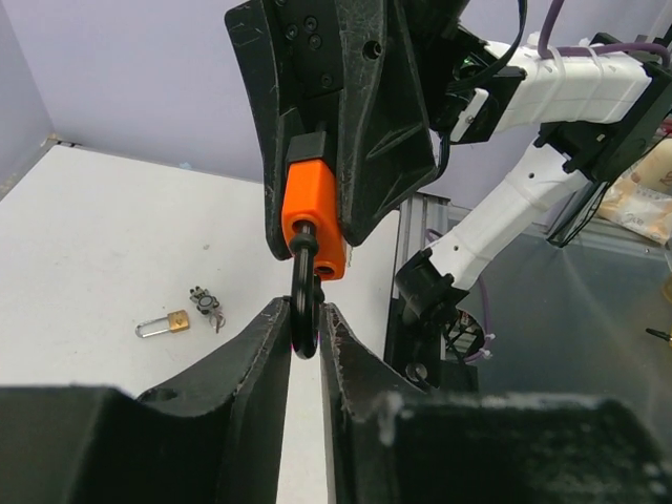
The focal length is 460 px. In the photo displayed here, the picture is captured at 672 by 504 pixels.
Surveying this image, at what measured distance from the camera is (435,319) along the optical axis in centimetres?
61.6

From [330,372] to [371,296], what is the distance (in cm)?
65.7

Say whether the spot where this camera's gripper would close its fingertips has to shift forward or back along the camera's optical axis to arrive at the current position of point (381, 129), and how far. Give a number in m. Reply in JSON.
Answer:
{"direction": "forward", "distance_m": 0.055}

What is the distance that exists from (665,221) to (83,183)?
111.1 centimetres

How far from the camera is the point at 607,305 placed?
79.1 cm

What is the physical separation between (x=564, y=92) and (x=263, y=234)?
1.741ft

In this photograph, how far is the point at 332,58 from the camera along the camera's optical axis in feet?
0.697

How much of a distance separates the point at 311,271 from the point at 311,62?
11.6 centimetres

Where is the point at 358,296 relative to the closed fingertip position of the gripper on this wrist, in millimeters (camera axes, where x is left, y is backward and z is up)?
(-46, -589, -54)

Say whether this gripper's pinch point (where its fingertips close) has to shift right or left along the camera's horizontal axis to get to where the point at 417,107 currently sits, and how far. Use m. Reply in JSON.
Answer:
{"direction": "right", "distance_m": 0.047}

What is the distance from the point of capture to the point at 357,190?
0.174 meters

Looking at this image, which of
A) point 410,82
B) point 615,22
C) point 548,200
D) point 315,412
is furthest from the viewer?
point 615,22

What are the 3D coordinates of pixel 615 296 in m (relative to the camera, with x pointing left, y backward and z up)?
(-0.489, -0.805, -0.078)

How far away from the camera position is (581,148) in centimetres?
48.4

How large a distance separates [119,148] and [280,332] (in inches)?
38.32

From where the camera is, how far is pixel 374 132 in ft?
0.635

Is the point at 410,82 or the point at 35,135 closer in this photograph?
the point at 410,82

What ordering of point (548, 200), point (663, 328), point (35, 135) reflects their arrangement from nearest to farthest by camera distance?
point (548, 200), point (663, 328), point (35, 135)

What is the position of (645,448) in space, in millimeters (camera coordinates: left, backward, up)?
(-22, -32, -14)

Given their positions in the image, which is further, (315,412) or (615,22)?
(615,22)

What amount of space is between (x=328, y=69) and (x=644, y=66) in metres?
0.370

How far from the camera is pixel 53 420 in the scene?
31mm

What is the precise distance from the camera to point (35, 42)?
31.59 inches

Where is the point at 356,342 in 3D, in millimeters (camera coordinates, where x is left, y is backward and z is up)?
(-5, -103, -21)

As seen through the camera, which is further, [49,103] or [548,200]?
[49,103]

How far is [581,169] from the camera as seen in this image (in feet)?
1.622

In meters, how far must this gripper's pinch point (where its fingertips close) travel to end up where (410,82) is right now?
0.118
